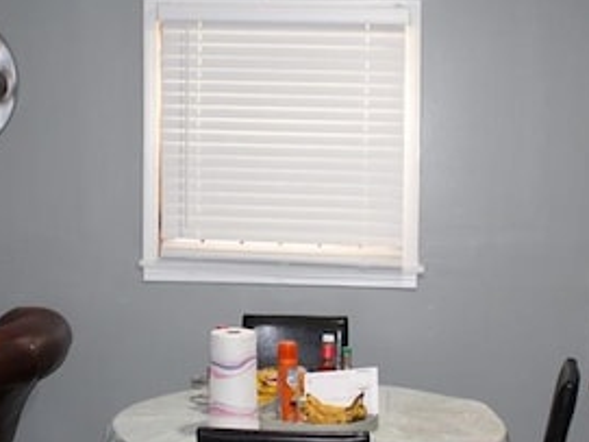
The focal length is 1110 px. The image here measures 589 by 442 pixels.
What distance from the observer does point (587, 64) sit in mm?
4376

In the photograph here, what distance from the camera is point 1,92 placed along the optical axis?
4431 millimetres

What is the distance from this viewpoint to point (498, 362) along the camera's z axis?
4.43 metres

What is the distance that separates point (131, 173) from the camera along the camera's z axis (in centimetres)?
445

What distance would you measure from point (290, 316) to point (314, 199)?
55 cm

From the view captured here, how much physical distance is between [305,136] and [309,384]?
146 cm

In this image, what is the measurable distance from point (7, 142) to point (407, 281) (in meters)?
1.71

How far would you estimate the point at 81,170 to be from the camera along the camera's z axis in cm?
446

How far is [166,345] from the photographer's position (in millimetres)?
4469

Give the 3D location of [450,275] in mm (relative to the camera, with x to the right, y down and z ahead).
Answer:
(623, 217, 4418)

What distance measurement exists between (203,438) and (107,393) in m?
1.97

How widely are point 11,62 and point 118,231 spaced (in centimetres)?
80

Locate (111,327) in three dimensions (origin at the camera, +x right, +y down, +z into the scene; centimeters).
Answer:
(-74, 43, 448)

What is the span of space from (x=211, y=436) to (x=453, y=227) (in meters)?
2.06

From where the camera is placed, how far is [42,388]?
4.49m

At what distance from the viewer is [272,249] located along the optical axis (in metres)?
4.44

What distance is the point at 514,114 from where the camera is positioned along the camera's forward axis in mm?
4387

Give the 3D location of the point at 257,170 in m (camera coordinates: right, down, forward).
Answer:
(-0.15, -0.20, 4.42)
